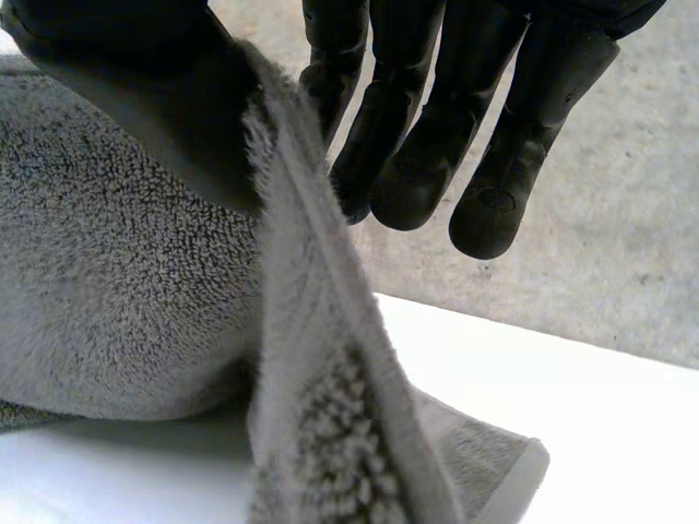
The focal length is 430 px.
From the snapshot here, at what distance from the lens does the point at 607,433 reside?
16.33 inches

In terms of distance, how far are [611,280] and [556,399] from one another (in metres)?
0.216

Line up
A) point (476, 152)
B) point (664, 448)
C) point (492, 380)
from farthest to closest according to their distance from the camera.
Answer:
1. point (476, 152)
2. point (492, 380)
3. point (664, 448)

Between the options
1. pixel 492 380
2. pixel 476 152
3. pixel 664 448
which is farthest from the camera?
pixel 476 152

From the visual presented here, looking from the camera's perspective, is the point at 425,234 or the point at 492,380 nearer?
the point at 492,380

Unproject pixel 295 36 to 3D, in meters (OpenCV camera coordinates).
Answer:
(-0.084, -0.369, 0.712)

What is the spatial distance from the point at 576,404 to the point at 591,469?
10.4 centimetres

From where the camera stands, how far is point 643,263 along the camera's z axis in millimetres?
566

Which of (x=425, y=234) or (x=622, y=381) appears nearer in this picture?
(x=622, y=381)

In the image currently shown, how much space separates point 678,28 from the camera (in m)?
0.519

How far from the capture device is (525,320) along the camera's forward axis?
63.4 cm

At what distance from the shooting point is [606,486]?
0.349m

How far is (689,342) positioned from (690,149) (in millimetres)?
249

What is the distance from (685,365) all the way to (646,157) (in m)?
0.279

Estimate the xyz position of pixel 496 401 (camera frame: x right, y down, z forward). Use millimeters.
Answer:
(159, 151, 452)

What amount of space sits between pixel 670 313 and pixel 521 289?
18.5 centimetres

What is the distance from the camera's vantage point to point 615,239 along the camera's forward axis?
576 millimetres

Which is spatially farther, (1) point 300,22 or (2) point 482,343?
(1) point 300,22

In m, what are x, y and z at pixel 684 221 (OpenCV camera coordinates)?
(0.432, -0.048, 0.543)

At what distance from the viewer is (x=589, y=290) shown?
596 millimetres

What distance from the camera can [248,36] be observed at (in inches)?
29.38

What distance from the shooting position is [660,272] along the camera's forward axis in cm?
56.1

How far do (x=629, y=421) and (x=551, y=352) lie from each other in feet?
0.470
